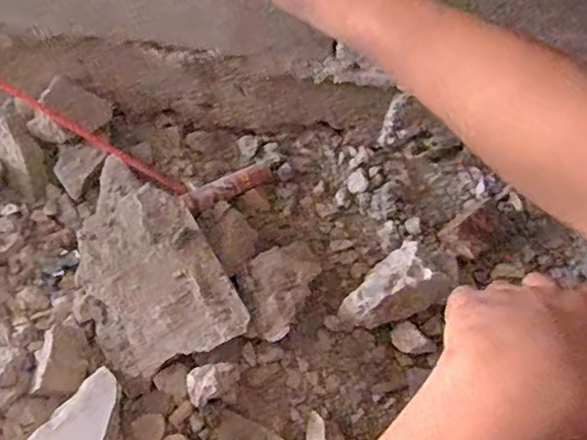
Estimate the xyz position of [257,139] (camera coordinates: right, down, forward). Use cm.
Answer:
(-4.4, -9.2, 72.5)

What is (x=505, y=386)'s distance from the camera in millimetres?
208

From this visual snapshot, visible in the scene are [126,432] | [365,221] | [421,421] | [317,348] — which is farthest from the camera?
[365,221]

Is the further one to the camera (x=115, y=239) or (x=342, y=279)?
(x=342, y=279)

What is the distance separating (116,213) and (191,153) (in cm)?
14.5

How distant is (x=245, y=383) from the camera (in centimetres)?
62.5

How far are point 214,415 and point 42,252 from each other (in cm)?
26.6

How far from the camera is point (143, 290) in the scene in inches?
24.27

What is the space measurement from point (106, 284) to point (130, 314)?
0.04m

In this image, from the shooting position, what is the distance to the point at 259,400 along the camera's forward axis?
24.55 inches

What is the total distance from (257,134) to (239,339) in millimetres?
253

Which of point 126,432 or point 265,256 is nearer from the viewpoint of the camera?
point 126,432

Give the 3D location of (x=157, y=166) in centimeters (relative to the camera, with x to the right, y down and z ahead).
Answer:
(-16.5, -6.1, 72.9)

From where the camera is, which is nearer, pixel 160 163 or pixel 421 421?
pixel 421 421

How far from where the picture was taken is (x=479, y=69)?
33.7 centimetres

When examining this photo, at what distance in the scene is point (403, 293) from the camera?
617 millimetres

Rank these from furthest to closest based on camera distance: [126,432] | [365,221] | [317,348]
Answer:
1. [365,221]
2. [317,348]
3. [126,432]

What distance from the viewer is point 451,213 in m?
0.72

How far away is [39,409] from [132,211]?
228 millimetres

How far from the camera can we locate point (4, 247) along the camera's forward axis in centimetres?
65.8

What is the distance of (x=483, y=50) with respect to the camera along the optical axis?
338mm

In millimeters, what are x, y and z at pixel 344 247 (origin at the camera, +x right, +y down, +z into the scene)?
(60, 35, 704)

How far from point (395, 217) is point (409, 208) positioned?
0.063 feet
